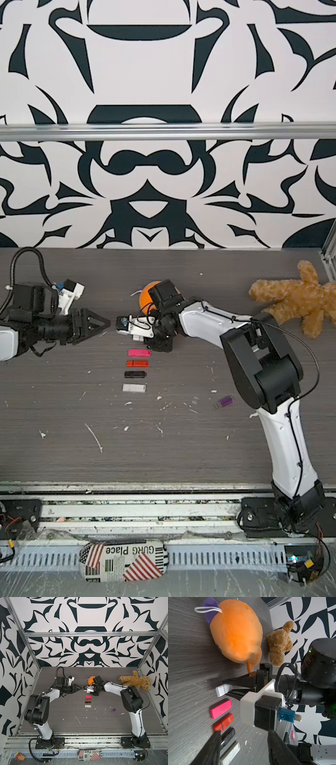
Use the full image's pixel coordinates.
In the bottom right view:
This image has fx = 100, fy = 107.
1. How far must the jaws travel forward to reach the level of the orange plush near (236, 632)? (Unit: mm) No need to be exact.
124
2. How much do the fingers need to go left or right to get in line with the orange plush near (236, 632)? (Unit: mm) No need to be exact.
left 11
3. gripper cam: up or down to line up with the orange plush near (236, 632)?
up
